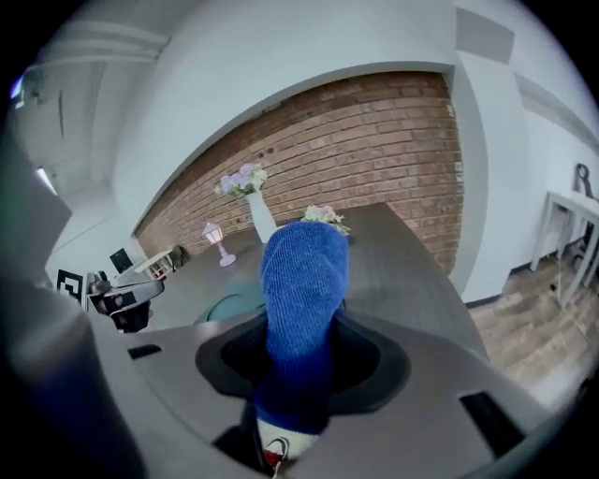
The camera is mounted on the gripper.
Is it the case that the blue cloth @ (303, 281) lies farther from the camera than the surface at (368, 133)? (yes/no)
no
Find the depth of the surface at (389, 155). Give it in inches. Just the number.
22.8
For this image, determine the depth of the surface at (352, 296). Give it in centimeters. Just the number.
25.5
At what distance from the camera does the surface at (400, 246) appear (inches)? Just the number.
13.2
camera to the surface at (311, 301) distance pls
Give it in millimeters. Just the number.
85
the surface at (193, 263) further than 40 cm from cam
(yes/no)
yes
